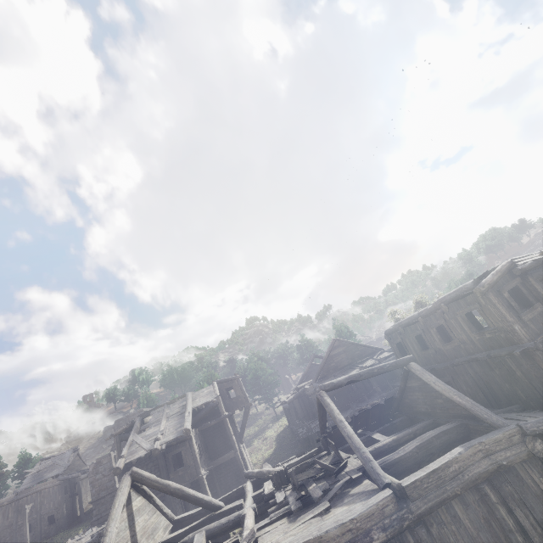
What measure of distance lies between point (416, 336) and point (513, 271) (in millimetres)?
6426

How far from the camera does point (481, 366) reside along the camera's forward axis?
12.7 m

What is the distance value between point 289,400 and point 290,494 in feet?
64.1

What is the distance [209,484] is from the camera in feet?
73.5

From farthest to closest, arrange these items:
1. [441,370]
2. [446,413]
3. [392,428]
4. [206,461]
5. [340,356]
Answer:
[340,356], [206,461], [441,370], [392,428], [446,413]

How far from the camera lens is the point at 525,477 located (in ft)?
26.7

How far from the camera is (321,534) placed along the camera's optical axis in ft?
24.5

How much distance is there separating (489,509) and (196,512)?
13610 mm

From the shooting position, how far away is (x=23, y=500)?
111 feet

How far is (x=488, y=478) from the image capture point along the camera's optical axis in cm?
812

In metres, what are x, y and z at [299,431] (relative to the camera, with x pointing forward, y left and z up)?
(25.52, -2.67, -15.03)

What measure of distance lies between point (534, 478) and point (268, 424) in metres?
37.4

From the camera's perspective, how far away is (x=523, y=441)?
8.50 meters

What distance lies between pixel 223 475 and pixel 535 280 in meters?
25.2

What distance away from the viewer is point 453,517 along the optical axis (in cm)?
767

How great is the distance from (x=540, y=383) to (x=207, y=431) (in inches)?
917

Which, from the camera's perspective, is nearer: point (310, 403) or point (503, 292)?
point (503, 292)

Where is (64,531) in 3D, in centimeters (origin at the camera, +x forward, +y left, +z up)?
(3116, 2381, -2984)

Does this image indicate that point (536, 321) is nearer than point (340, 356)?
Yes

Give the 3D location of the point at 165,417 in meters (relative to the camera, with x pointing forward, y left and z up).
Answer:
(22.55, 8.77, -12.15)

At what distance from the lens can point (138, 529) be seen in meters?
11.3

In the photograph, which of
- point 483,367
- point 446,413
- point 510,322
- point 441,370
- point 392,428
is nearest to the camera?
point 510,322

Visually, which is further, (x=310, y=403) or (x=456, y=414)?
(x=310, y=403)
